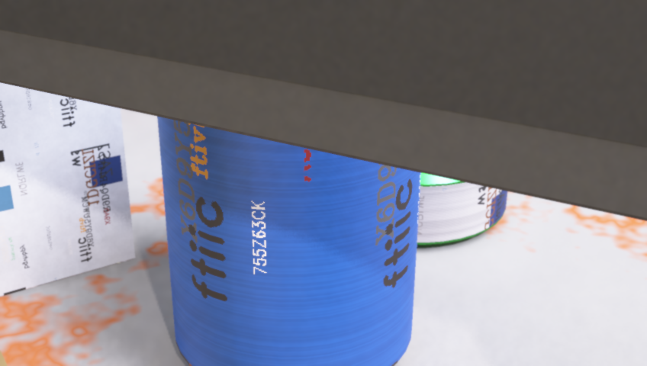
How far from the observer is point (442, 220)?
358 mm

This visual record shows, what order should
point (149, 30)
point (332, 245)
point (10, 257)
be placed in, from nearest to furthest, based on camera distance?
point (149, 30) < point (332, 245) < point (10, 257)

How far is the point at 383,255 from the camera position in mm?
263

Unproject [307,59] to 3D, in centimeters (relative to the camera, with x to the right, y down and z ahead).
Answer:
(-0.2, -2.0, 14.3)

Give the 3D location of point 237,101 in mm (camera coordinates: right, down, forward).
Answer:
(-15, -14, 153)

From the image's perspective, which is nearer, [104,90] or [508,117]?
[508,117]

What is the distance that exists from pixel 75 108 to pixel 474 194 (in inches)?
6.17

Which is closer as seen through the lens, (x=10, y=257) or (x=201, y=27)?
(x=201, y=27)

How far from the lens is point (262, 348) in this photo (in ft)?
0.871

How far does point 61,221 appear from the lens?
0.334 metres

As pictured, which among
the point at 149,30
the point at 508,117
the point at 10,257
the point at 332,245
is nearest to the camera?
the point at 508,117

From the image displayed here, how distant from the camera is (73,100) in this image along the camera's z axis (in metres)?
0.319

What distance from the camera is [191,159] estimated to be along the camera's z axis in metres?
0.249

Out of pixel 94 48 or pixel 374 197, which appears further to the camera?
pixel 374 197

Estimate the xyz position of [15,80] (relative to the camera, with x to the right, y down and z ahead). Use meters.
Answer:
(-0.061, -0.020, 0.177)

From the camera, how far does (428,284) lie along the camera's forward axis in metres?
0.343

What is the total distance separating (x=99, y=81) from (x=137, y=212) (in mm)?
233

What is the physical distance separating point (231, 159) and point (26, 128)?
10.8cm

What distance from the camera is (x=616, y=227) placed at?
0.384m

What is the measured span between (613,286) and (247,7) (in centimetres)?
24.2

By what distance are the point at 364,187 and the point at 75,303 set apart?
13.8cm

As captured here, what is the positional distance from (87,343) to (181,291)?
0.174ft

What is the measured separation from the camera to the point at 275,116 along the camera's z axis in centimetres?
15.1
